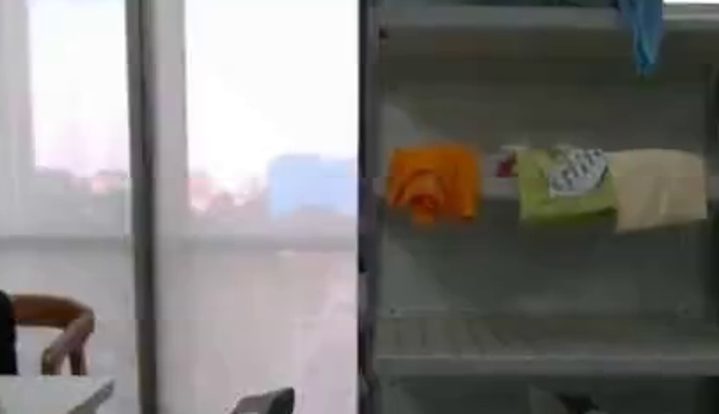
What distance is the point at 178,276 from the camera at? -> It's 1826 millimetres away.
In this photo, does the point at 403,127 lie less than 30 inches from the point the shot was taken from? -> no
